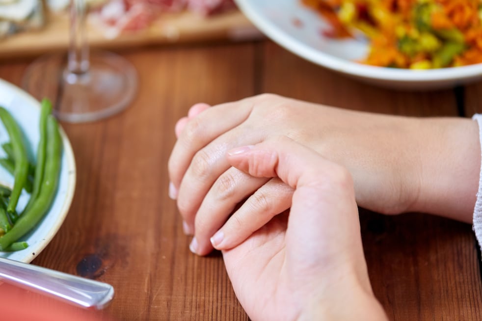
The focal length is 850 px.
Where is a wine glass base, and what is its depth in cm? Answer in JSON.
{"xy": [83, 87], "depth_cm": 58.4}
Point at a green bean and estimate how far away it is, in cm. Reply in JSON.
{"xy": [40, 153], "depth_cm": 48.8}
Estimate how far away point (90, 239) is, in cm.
49.2
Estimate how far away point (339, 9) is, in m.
0.614
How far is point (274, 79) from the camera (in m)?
0.591
